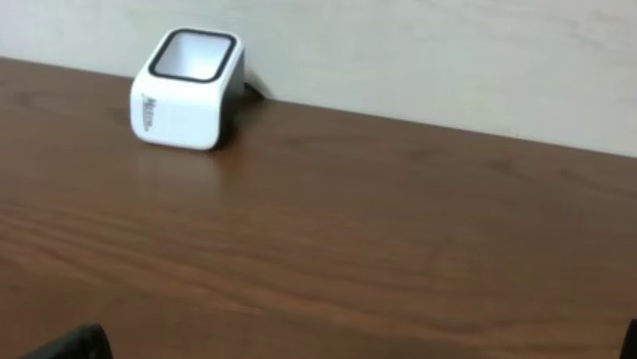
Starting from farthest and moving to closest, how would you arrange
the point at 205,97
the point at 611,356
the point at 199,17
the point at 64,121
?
the point at 199,17 → the point at 64,121 → the point at 205,97 → the point at 611,356

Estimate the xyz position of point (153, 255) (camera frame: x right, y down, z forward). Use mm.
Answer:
(-116, 54, 364)

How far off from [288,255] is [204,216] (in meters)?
0.08

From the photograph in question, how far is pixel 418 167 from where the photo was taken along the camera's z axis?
0.50m

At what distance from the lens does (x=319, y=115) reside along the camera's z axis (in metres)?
0.58

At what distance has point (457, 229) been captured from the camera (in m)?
0.41

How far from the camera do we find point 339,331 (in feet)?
1.03

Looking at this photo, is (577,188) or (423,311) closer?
(423,311)

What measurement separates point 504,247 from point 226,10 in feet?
1.30

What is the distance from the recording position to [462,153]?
53.4 cm

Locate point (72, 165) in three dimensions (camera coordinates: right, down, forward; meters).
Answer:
(-0.215, -0.012, 0.459)

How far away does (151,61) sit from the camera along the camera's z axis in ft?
1.63

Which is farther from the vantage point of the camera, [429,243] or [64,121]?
[64,121]

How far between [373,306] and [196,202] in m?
0.17

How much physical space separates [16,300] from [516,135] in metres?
0.50

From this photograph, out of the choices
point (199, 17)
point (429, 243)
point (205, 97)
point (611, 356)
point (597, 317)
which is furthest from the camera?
point (199, 17)

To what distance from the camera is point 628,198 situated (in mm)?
477

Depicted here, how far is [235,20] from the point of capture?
1.910ft

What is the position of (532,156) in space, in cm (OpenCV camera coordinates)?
(23.5, -2.6, 53.8)

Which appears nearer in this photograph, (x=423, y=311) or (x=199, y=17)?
(x=423, y=311)

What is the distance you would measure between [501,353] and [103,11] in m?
0.57

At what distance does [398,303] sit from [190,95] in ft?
0.88

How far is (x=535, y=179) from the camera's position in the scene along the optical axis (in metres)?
0.49
